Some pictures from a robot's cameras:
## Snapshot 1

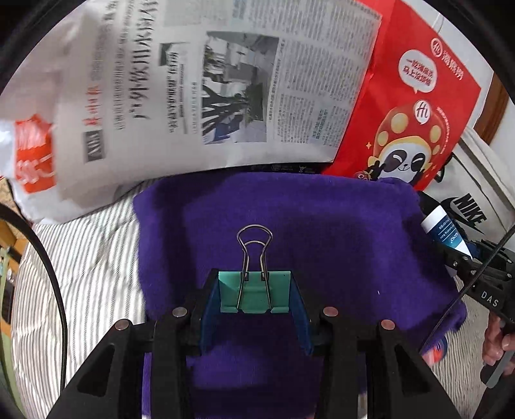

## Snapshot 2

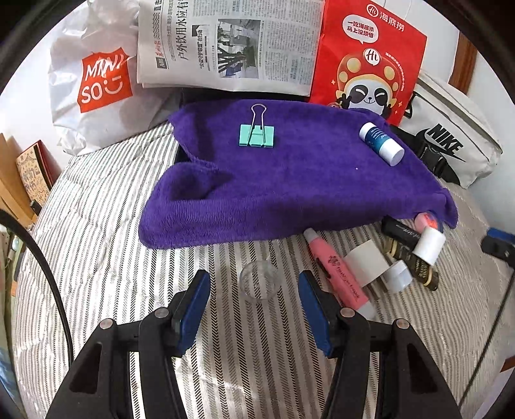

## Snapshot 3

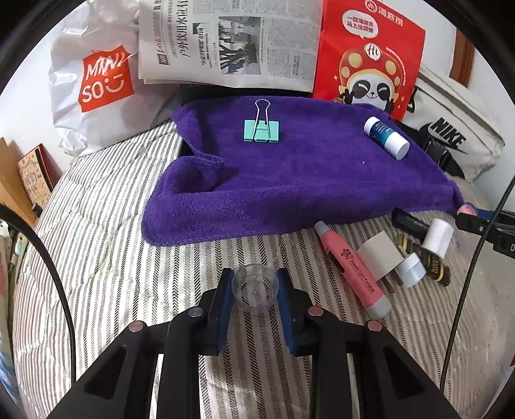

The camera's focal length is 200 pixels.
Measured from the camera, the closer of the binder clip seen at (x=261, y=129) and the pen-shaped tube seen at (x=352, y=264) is the pen-shaped tube.
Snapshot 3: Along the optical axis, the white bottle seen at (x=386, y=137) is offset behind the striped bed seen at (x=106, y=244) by 3 inches.
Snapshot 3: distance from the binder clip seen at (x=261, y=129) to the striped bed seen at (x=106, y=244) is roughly 8 inches
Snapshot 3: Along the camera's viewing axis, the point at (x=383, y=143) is 9 inches out.
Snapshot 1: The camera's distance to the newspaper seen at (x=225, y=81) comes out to 5 inches.
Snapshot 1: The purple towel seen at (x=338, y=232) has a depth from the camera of 8 inches.
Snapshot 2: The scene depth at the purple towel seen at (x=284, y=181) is 8 inches.
